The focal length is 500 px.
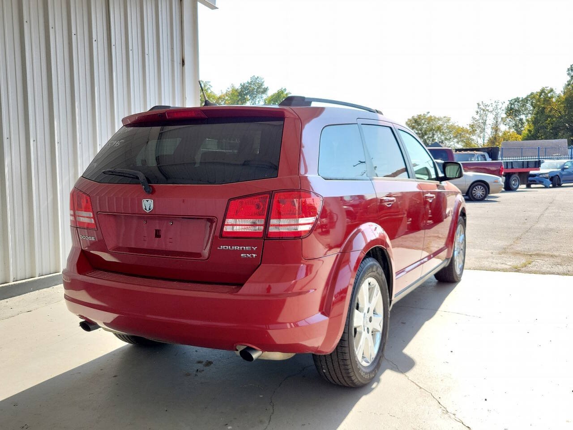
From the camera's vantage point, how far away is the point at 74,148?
585 centimetres

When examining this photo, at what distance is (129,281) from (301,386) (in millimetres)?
1270

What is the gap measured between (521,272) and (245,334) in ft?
16.0

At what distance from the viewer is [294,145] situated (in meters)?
2.61

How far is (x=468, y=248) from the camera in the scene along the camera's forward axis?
8.11 m

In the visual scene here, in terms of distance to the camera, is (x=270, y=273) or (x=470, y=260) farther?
(x=470, y=260)

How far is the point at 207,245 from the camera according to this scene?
255cm

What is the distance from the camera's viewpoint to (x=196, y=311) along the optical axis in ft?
8.20

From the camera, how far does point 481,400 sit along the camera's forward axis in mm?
2961

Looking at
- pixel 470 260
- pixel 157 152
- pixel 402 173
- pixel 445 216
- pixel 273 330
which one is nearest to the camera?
pixel 273 330

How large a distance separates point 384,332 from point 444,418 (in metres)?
0.71

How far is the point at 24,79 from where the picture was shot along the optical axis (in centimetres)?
517

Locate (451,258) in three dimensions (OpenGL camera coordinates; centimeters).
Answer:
(181, -47, -546)

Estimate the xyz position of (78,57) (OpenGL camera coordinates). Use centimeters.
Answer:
(-243, 184, -582)

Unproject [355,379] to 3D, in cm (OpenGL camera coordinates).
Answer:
(41, -98, -298)

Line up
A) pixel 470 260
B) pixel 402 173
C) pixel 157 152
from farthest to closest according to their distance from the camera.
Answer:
pixel 470 260
pixel 402 173
pixel 157 152

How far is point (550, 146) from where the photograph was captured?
40.2 meters

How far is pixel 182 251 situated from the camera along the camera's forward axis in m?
2.61

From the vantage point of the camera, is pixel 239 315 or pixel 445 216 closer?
pixel 239 315

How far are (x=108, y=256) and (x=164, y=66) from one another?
207 inches

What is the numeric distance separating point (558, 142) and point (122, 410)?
1847 inches

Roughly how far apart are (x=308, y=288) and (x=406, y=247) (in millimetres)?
1577

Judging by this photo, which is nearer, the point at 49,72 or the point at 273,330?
the point at 273,330
